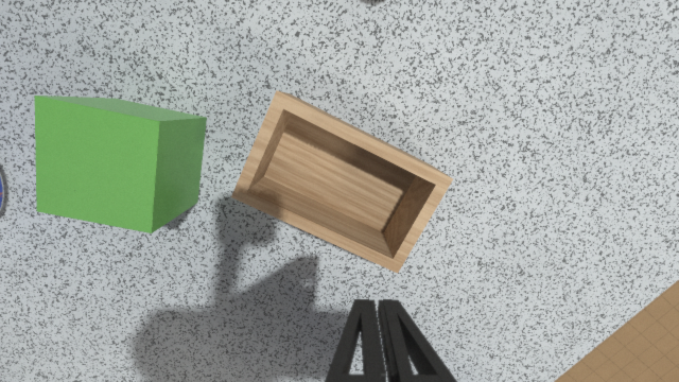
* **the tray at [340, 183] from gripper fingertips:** 12 cm
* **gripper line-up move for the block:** 11 cm left, then 3 cm up
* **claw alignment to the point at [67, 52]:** 17 cm left, then 8 cm up
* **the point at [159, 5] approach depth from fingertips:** 12 cm
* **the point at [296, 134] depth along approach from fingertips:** 11 cm
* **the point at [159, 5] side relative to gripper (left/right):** left
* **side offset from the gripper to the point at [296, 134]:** 4 cm left
